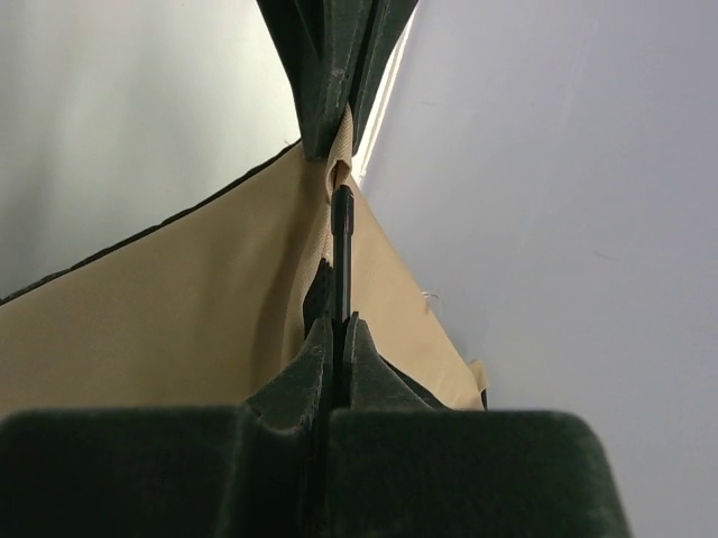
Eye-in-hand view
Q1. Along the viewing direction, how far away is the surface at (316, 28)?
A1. 5.7 inches.

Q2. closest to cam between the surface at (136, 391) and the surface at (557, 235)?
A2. The surface at (136, 391).

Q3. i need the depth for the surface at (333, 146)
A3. 6.2 inches.

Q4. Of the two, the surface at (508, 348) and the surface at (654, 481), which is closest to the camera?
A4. The surface at (654, 481).

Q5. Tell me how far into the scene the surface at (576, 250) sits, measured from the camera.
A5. 18.4 inches.

